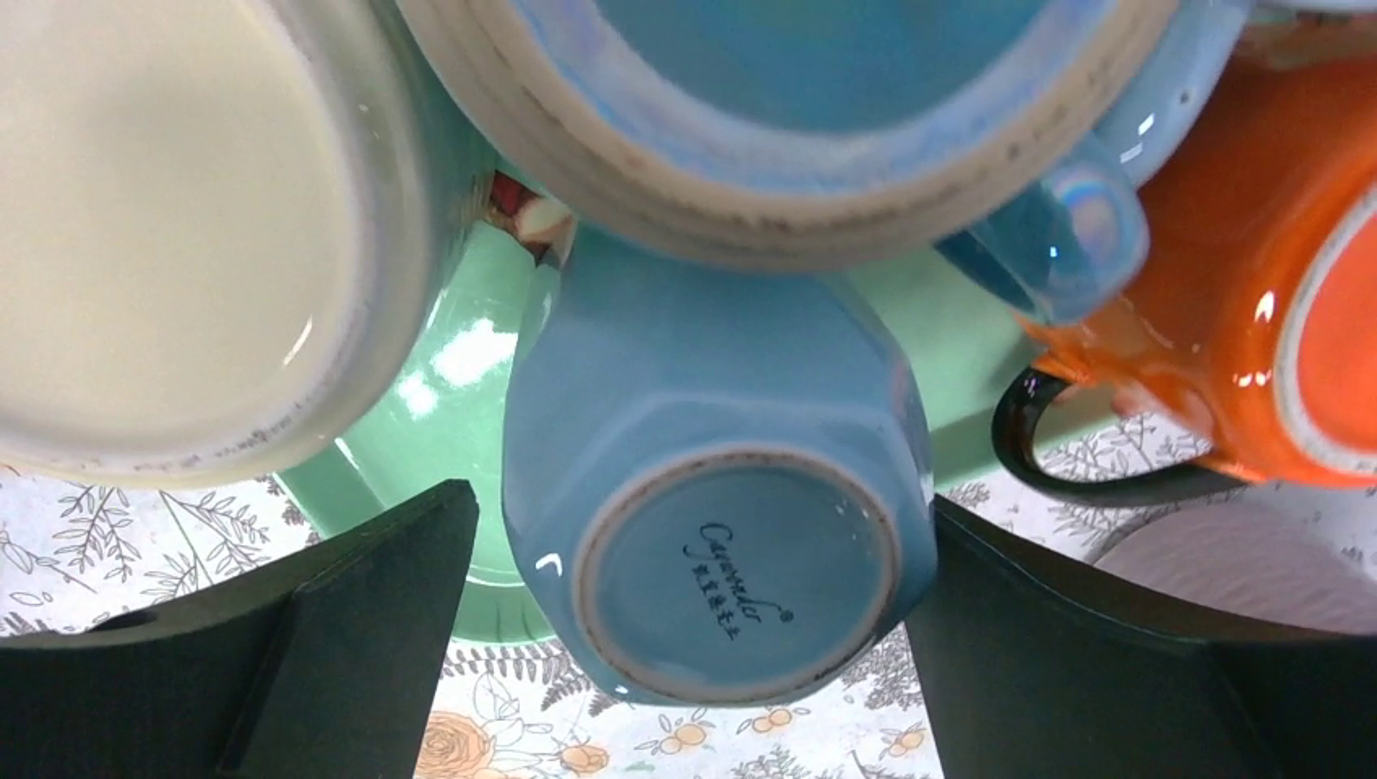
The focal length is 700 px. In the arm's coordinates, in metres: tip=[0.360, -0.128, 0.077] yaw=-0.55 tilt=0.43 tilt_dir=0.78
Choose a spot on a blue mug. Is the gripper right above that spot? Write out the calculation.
Blue mug: at (1054, 252)
Going straight down, the gripper lands at: (681, 484)
Gap right in the image ≈ 0.052 m
Gap up in the image ≈ 0.057 m
Image right, in the arm's axes = (cos(yaw), sin(yaw)) = (cos(-0.55), sin(-0.55)) = (0.853, -0.523)
Image up, in the arm's axes = (-sin(yaw), cos(yaw)) = (0.523, 0.853)
Move = gap right × image right + gap up × image up = 0.052 × (0.853, -0.523) + 0.057 × (0.523, 0.853) = (0.074, 0.021) m
Target = tip + move = (0.360, -0.128) + (0.074, 0.021) = (0.434, -0.107) m
Length of the move = √(0.074² + 0.021²) = 0.077 m
Lined up (within 0.02 m)? 0.077 ≥ 0.02, so no
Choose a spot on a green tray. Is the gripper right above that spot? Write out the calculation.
Green tray: at (427, 437)
Going straight down, the gripper lands at: (681, 484)
Gap right in the image ≈ -0.070 m
Gap up in the image ≈ -0.021 m, after correcting for the viewing angle (in raw pixels, the point is above the landing spot)
Image right, in the arm's axes = (cos(yaw), sin(yaw)) = (cos(-0.55), sin(-0.55)) = (0.853, -0.523)
Image up, in the arm's axes = (-sin(yaw), cos(yaw)) = (0.523, 0.853)
Move = gap right × image right + gap up × image up = -0.070 × (0.853, -0.523) + (-0.021) × (0.523, 0.853) = (-0.071, 0.019) m
Target = tip + move = (0.360, -0.128) + (-0.071, 0.019) = (0.289, -0.109) m
Length of the move = √((-0.071)² + 0.019²) = 0.073 m
Lined up (within 0.02 m)? 0.073 ≥ 0.02, so no
